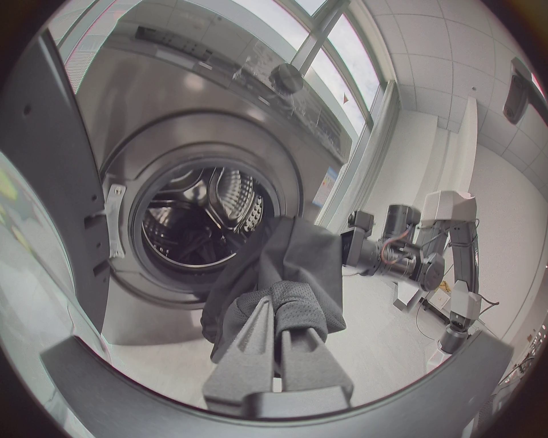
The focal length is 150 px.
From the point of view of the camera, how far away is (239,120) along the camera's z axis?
207 mm

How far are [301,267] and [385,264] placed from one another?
5.34 inches

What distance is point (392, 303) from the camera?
124.6 cm

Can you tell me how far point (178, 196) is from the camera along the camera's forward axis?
455mm

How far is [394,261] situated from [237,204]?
0.582m

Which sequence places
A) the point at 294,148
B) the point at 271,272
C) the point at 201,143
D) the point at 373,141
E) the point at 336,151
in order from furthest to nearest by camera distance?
the point at 373,141
the point at 336,151
the point at 294,148
the point at 201,143
the point at 271,272

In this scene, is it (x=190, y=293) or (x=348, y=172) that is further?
(x=348, y=172)

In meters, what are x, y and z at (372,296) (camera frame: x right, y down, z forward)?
(1.059, 0.832, 1.287)

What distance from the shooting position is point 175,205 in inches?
18.34

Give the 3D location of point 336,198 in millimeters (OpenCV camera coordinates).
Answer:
(866, -281, 1932)

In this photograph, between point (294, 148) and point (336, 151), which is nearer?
point (294, 148)

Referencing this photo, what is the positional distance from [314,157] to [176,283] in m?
0.430

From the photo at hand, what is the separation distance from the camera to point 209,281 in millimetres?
347

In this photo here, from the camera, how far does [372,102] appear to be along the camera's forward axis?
1565mm

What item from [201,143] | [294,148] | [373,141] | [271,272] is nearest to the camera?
[271,272]

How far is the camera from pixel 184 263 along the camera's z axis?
1.198 ft

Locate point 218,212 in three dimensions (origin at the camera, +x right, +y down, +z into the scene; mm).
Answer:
(-222, -27, 578)

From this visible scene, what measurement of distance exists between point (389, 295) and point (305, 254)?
211.9 cm

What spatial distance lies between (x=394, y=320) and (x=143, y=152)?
1.863 m

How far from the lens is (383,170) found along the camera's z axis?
1.991 metres

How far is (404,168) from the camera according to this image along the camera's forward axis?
1767 mm

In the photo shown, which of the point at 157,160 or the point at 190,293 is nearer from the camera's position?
the point at 157,160

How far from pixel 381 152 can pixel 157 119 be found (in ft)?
8.391
